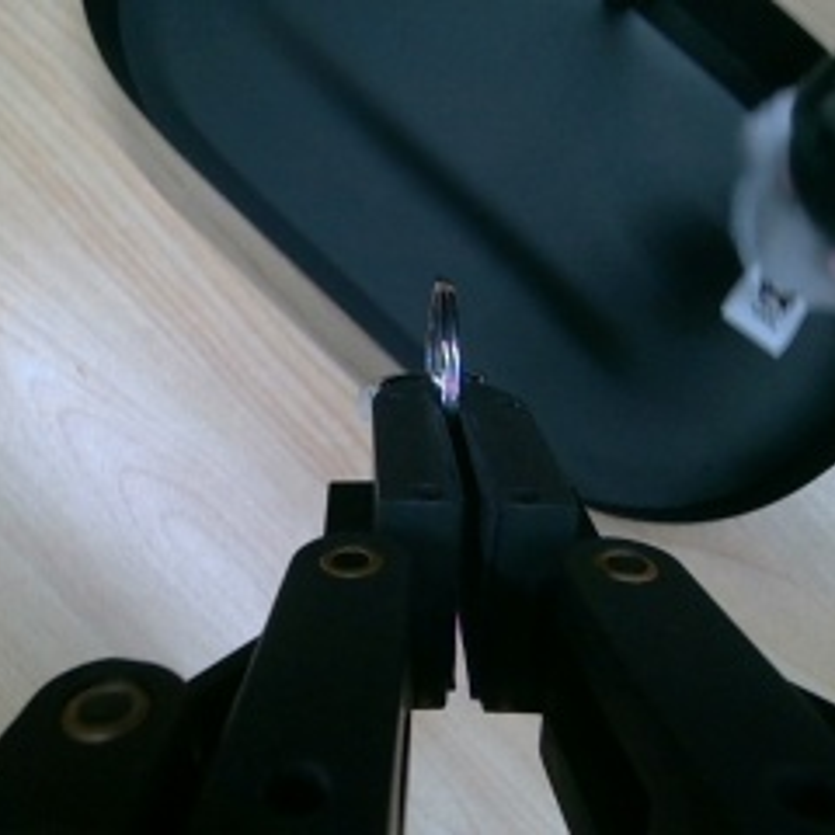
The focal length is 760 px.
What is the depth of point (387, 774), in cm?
5.0
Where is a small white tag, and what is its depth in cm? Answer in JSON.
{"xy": [763, 311], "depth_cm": 24.5}
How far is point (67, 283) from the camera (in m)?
0.262
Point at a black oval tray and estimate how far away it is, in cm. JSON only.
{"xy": [481, 144], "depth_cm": 25.2}
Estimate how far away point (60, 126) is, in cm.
26.3
